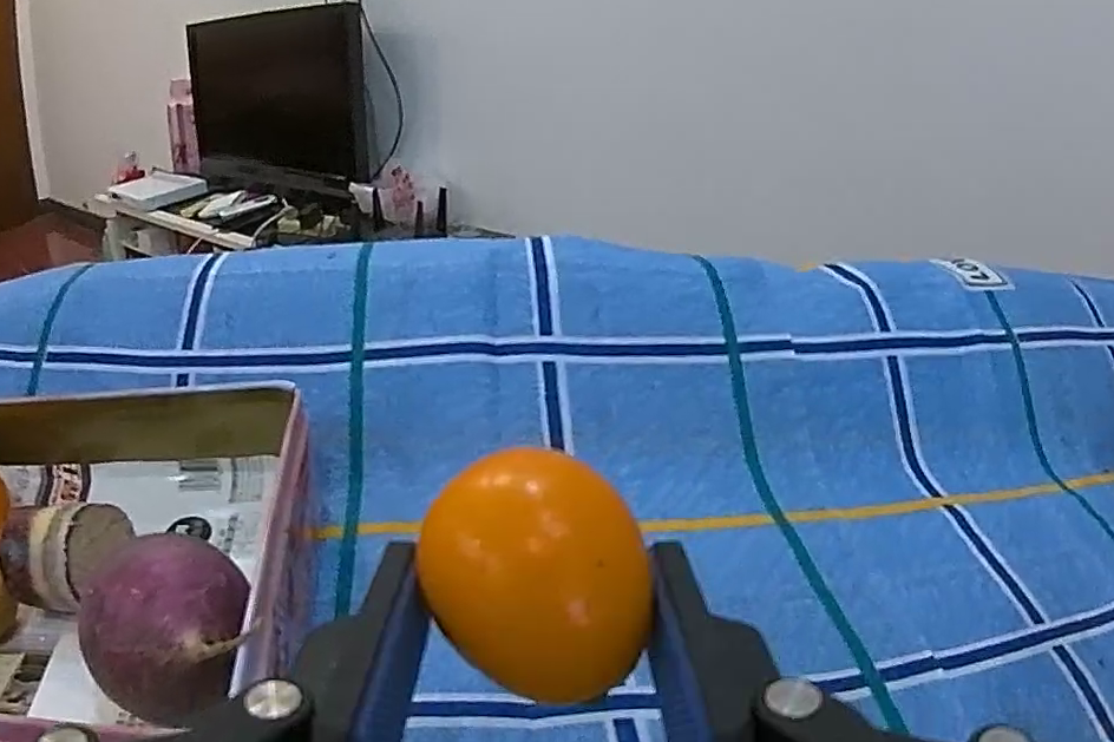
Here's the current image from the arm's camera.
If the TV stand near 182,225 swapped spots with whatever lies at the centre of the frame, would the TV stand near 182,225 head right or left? right
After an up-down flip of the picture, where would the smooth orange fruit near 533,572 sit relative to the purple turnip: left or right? right
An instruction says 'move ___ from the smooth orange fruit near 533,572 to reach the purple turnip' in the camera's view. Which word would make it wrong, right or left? right
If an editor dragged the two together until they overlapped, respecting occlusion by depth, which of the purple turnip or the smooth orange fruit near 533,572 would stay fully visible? the smooth orange fruit
